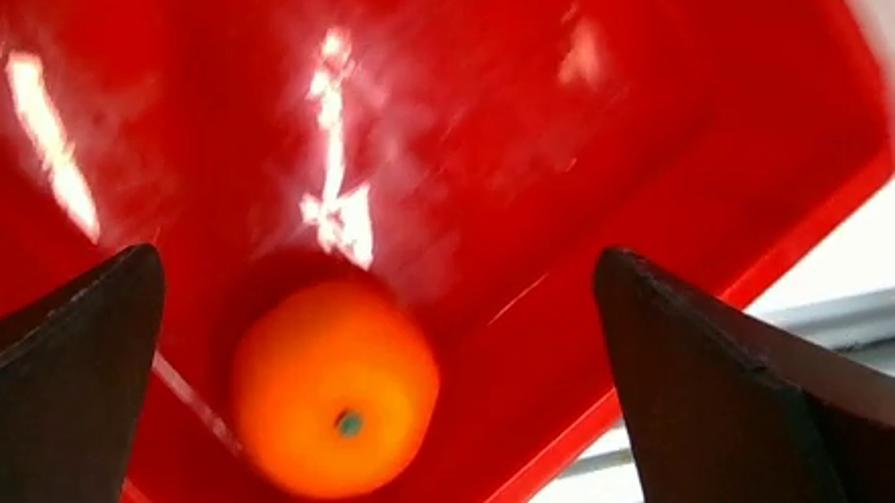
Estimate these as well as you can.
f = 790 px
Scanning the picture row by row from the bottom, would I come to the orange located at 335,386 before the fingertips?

Yes.

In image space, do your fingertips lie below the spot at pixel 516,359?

No.

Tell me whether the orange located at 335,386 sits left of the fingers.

Yes.

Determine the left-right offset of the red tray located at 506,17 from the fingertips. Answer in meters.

Right by 0.045 m.

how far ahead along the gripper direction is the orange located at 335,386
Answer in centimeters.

3.1 cm.

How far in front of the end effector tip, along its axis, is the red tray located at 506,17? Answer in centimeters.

16.6 cm.

